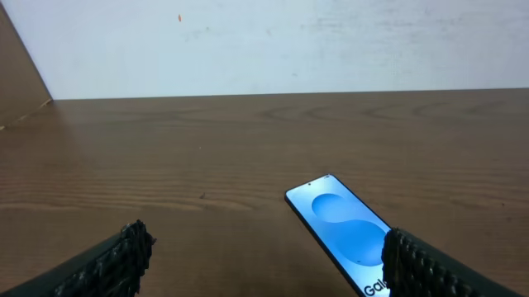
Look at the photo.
The Euclidean distance from the gripper fingertips to the phone at <348, 229> is 214 millimetres.
